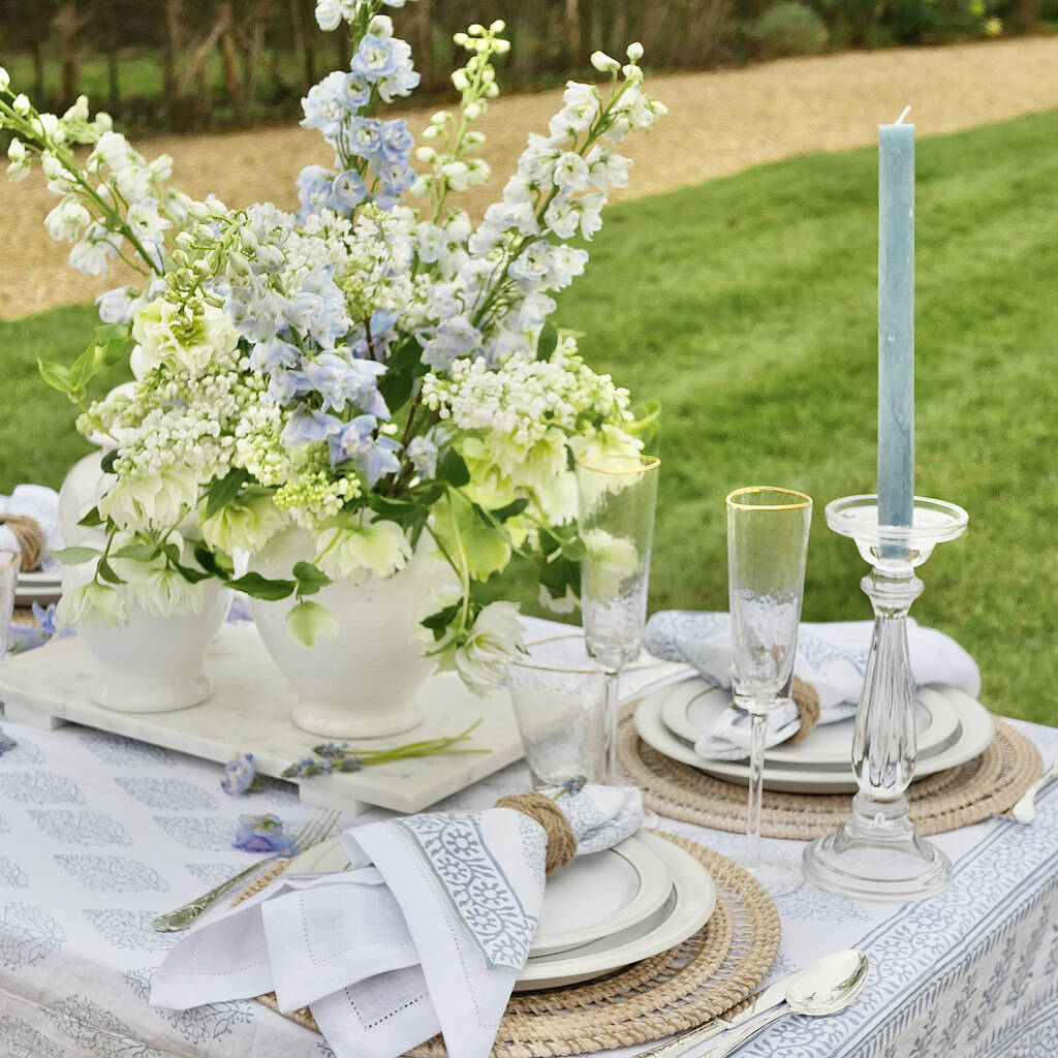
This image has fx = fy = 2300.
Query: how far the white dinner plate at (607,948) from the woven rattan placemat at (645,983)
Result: Close to 0.03 m.
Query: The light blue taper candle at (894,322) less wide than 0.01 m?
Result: no
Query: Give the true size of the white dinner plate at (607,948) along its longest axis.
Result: My estimate is 0.28 m.
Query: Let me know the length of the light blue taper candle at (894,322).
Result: About 0.27 m.
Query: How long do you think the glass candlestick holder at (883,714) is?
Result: around 0.28 m
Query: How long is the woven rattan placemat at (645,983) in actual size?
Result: Estimated 0.32 m.
